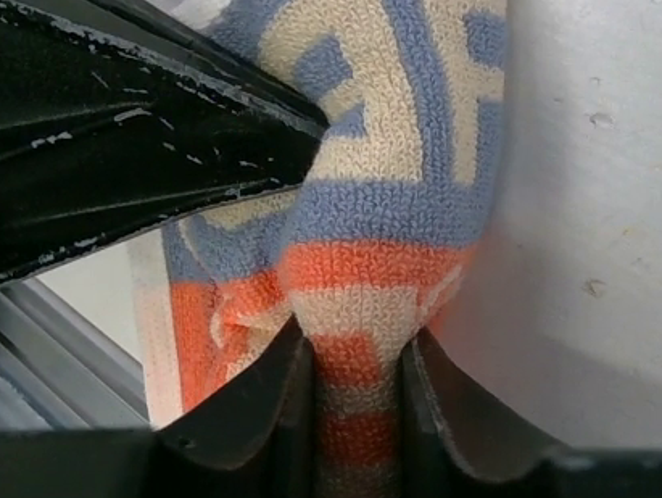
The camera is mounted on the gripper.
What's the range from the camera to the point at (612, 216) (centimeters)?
~13 cm

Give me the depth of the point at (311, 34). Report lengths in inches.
~5 in

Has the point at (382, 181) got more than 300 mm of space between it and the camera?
No

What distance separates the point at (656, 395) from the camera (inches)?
~5 in

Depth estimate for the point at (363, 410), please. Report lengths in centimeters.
~11 cm

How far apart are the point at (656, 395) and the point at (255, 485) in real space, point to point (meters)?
~0.10 m

